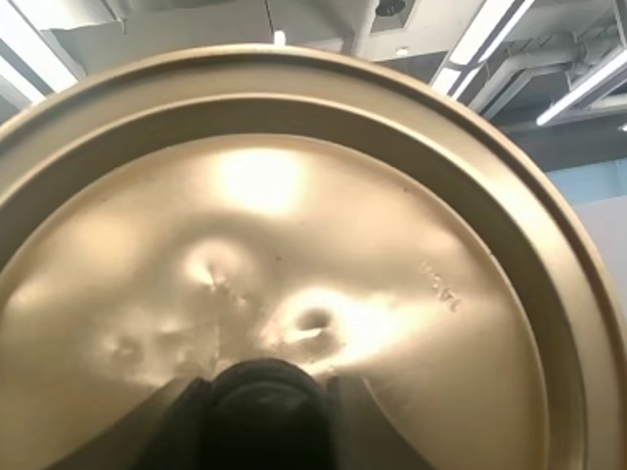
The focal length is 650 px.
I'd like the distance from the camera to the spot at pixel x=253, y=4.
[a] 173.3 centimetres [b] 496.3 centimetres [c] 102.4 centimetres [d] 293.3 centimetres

[d] 293.3 centimetres

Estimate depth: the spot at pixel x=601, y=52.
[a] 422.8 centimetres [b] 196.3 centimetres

[a] 422.8 centimetres

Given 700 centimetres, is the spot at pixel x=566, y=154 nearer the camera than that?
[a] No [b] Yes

[b] Yes

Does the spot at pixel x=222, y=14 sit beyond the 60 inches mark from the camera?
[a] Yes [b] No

[a] Yes

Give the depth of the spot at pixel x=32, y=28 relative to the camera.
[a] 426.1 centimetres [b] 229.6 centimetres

[b] 229.6 centimetres

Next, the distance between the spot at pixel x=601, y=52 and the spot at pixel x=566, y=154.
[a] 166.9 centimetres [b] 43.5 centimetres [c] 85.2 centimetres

[c] 85.2 centimetres

